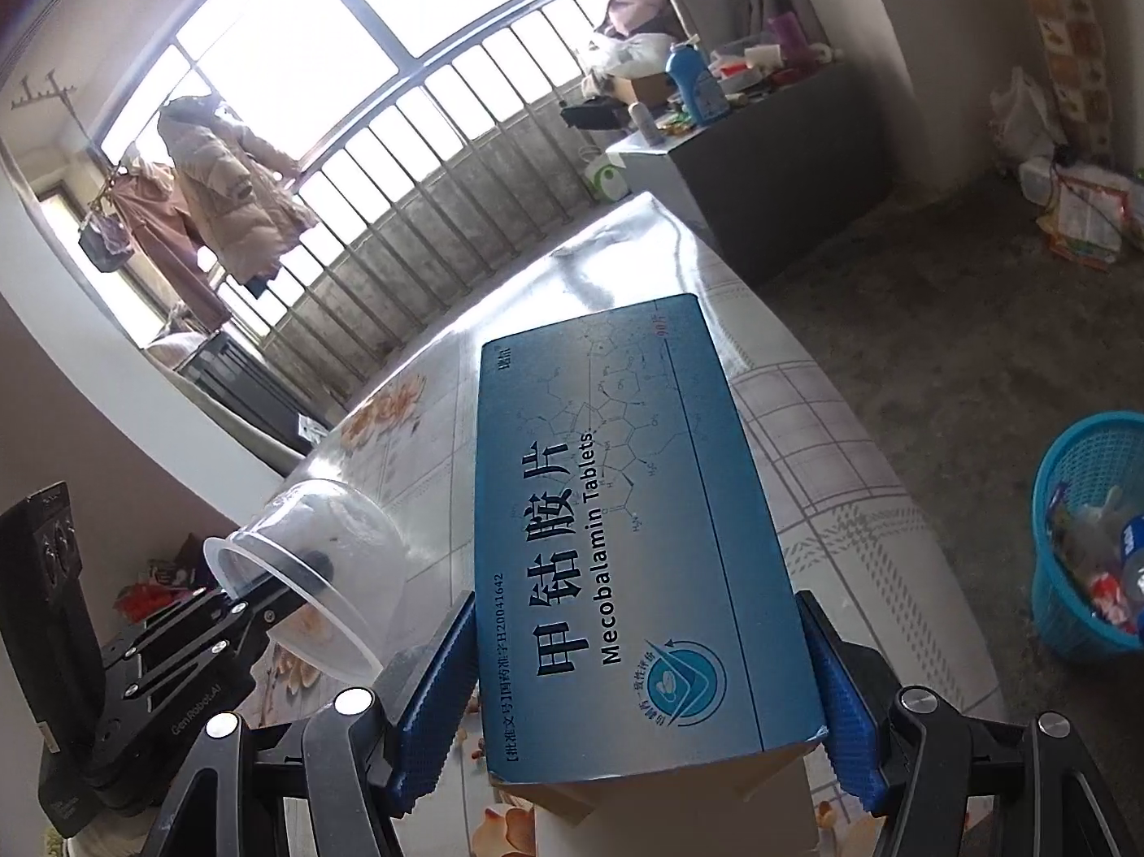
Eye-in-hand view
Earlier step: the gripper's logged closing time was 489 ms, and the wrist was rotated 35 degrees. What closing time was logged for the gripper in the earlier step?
The logged closing time was 489 ms.
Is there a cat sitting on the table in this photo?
No, there's no cat.
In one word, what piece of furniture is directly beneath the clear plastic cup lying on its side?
Table
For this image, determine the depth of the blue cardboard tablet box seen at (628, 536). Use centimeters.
10.3 cm
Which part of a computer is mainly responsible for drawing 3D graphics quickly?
The graphics processing unit, or GPU, is mainly responsible for that.
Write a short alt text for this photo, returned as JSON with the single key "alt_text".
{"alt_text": "A robotic gripper holds a blue medicine box above a table with a patterned cover, in a room with a bright barred window."}
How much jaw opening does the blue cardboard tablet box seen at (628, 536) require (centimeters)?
6.6 cm
